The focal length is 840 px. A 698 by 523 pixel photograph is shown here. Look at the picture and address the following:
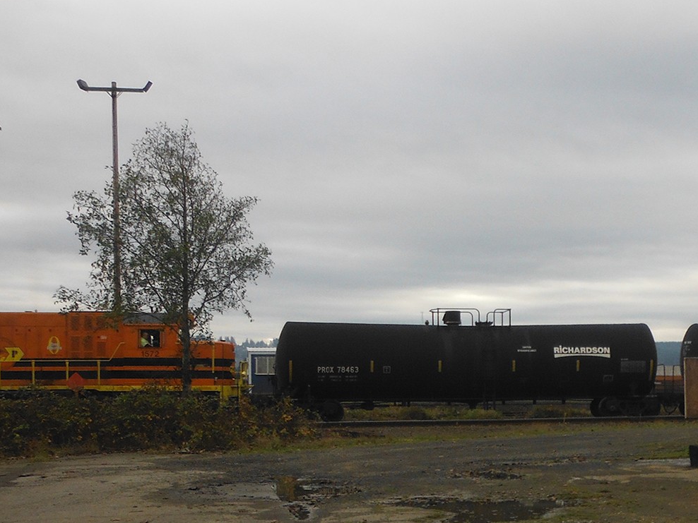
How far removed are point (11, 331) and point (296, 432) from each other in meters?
11.6

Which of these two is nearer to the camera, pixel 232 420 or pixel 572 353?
pixel 232 420

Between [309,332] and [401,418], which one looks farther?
[401,418]

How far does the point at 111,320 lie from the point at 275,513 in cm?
1649

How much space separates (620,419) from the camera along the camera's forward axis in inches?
1118

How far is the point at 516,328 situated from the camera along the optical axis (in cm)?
2967

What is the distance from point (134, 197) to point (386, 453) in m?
13.0

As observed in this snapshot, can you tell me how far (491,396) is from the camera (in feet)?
95.8

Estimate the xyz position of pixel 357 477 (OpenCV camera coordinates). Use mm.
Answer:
(153, 3782, 14803)

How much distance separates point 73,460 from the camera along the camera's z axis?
18.3m

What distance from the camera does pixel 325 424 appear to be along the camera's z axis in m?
26.0

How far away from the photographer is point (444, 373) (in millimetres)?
28789

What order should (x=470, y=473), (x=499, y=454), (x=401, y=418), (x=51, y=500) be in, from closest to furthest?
(x=51, y=500), (x=470, y=473), (x=499, y=454), (x=401, y=418)

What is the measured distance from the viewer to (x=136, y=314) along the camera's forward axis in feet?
87.5

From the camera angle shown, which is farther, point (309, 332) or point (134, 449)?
point (309, 332)

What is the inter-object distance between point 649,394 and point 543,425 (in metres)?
6.91

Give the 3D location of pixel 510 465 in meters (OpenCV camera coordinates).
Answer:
(3.01, 3.81, 15.84)

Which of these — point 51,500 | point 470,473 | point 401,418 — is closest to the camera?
point 51,500

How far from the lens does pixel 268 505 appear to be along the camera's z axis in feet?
39.9

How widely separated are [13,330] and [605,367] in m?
20.5

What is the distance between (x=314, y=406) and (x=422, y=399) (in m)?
3.75

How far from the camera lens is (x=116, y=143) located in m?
32.2

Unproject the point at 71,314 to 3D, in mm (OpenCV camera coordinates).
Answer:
(-9359, 1790, 28374)
